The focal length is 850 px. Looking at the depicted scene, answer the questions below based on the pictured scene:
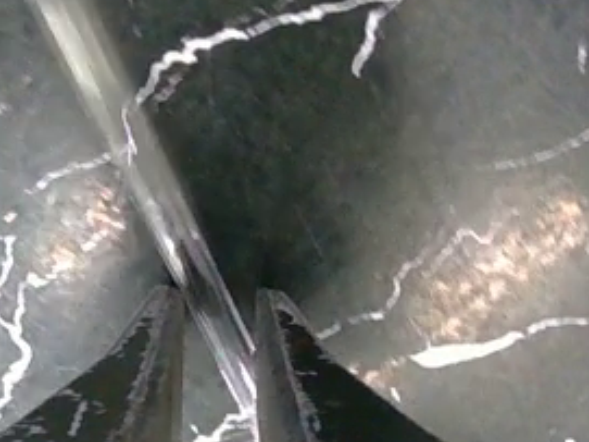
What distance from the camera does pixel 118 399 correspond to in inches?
3.67

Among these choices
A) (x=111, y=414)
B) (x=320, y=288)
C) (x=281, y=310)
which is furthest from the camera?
(x=320, y=288)

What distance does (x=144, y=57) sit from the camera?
0.13m

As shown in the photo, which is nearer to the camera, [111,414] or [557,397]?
[111,414]

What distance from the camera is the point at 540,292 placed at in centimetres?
15.3

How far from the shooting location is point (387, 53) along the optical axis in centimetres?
13.5

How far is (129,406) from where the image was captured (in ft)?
0.30

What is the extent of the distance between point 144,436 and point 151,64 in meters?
0.07

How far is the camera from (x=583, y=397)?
0.533 feet

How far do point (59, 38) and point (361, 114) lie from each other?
0.162ft

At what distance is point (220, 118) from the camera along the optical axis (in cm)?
13.8

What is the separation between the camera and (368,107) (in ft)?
0.45

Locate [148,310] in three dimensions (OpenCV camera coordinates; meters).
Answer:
(-0.022, 0.014, 0.130)

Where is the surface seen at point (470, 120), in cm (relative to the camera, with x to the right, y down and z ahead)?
(2.8, -1.6, 14.0)

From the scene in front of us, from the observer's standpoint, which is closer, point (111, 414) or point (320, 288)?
point (111, 414)

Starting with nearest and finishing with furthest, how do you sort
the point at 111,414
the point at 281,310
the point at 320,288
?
the point at 111,414 < the point at 281,310 < the point at 320,288

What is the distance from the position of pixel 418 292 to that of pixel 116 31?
0.07 m

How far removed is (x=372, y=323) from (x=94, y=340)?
51 mm

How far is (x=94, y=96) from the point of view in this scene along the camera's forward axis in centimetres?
13.5

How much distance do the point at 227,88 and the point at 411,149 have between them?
32mm

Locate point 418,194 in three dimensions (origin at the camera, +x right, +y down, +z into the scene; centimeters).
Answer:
(2.0, -0.4, 14.4)

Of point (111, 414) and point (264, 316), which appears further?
point (264, 316)

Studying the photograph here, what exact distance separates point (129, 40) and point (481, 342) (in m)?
0.08
